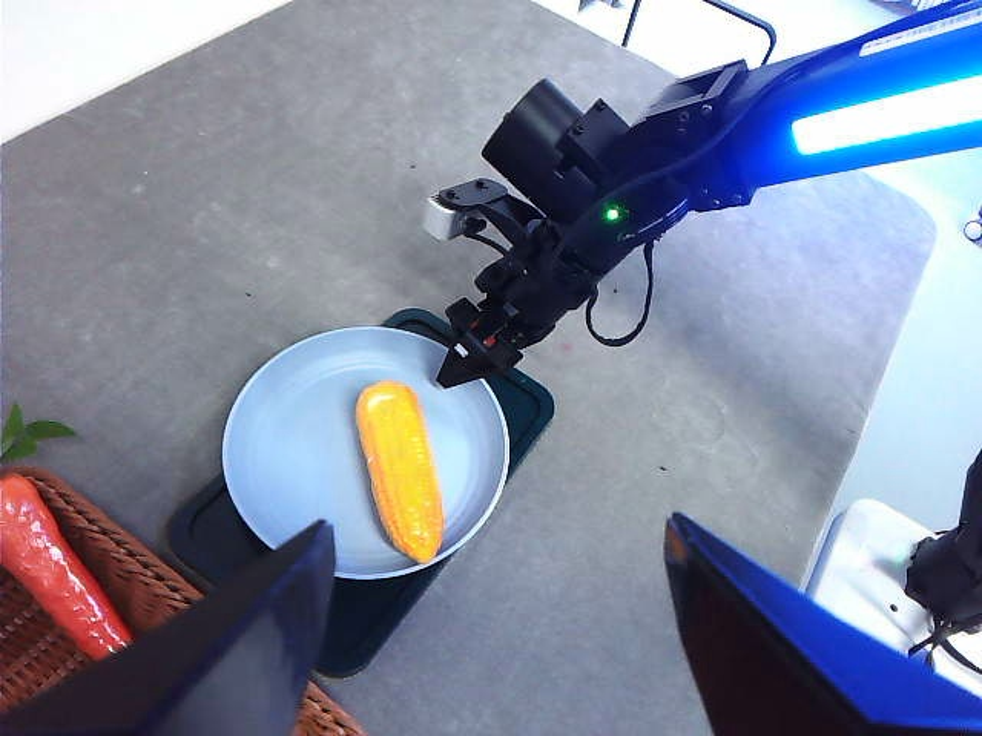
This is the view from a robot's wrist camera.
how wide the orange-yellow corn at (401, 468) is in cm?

I'd put it at 4.7 cm.

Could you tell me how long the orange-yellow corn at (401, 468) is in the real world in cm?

That's around 13.5 cm.

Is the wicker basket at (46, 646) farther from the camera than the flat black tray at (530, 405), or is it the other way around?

the flat black tray

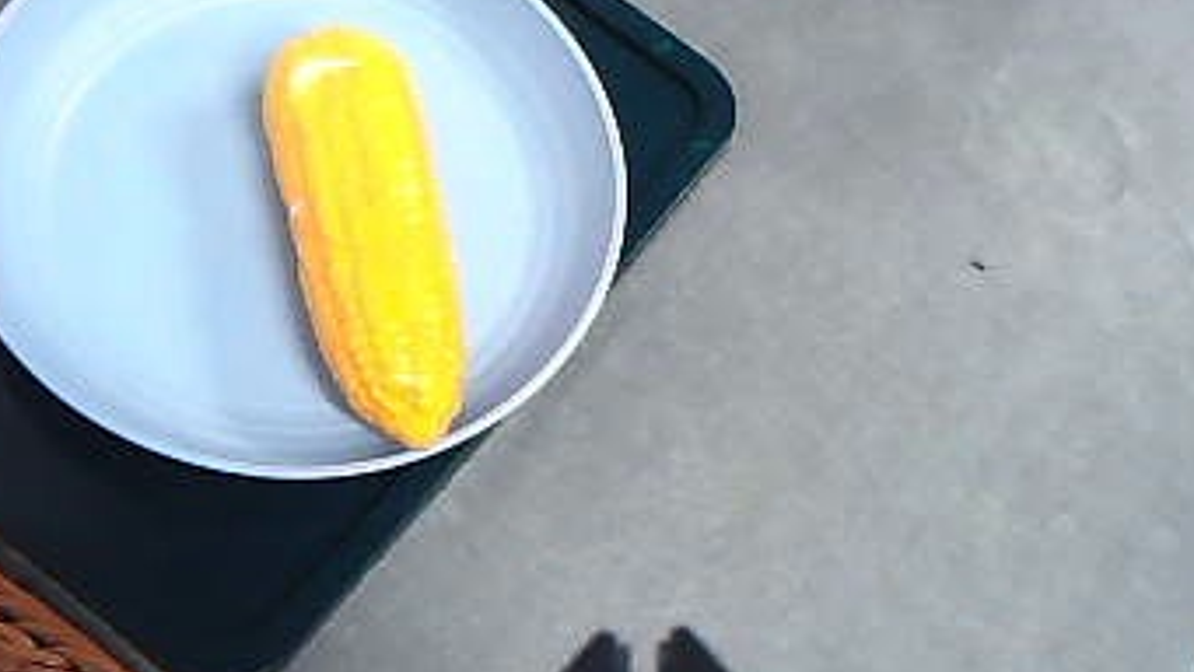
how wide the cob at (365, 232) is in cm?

I'd put it at 4.7 cm.

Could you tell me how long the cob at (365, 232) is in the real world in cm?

That's around 13.8 cm.

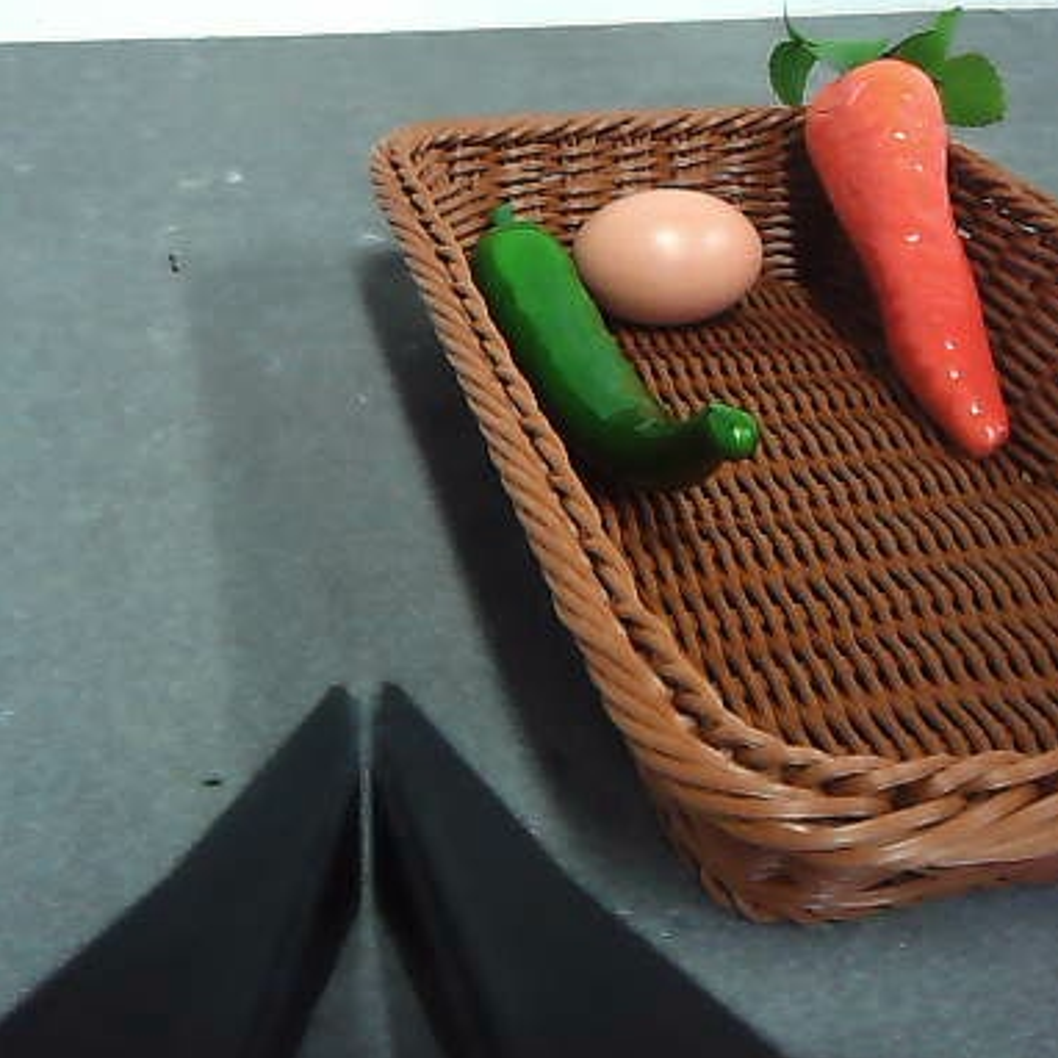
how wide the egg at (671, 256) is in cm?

I'd put it at 5.9 cm.

